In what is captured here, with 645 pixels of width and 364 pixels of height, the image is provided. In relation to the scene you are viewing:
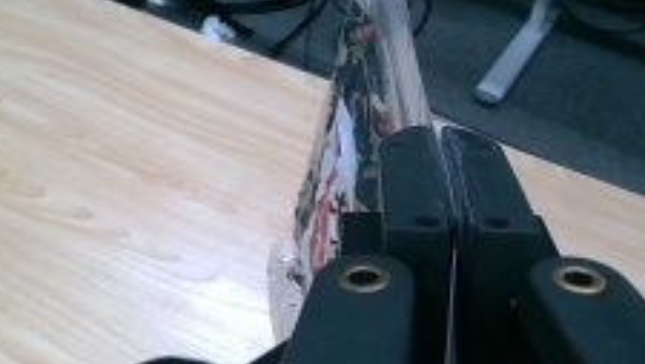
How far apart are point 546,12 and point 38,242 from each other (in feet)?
4.919

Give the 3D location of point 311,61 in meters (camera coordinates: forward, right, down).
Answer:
(1.634, -0.027, -0.316)

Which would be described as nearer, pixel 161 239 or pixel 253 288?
pixel 253 288

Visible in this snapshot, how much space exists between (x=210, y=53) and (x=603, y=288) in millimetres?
599

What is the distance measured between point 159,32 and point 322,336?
25.18 inches

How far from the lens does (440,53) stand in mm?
1644

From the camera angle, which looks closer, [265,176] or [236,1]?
[265,176]

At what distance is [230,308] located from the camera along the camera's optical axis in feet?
1.458

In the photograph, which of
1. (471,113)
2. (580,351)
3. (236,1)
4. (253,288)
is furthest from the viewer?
(236,1)

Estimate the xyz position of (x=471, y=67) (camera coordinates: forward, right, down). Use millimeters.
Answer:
(1608, 395, -303)

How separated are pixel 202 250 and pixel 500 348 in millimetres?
411

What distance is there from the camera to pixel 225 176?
0.526m

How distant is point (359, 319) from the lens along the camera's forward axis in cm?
6.7

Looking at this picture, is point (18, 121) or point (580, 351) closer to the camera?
point (580, 351)

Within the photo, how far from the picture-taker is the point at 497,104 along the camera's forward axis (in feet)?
4.947

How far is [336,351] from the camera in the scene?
0.206 feet

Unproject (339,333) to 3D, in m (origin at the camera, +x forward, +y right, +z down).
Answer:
(0.065, 0.002, 0.016)

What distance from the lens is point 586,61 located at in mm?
1621

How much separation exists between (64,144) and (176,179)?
0.352 ft

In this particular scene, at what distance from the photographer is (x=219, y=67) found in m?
0.620

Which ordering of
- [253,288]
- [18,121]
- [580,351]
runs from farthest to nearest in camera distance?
[18,121] > [253,288] > [580,351]

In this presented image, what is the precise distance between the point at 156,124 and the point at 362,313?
0.526 m

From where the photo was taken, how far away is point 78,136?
55.7cm
